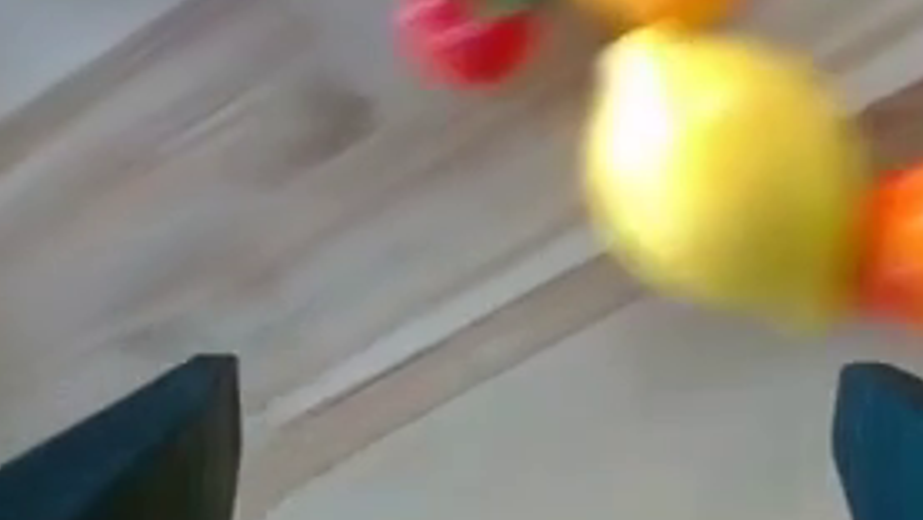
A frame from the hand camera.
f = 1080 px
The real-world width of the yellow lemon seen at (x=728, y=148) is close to 4.9 cm.
